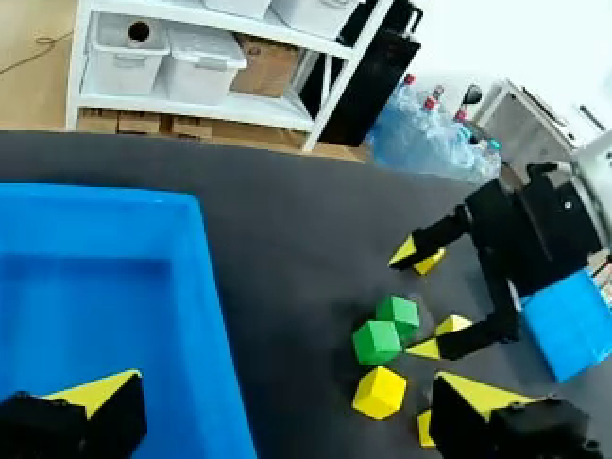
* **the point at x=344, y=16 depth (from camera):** 1.44 m
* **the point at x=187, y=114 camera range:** 1.53 m
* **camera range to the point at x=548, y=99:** 2.66 m
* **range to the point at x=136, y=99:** 1.39 m
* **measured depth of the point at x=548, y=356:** 0.46 m
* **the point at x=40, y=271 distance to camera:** 0.26 m
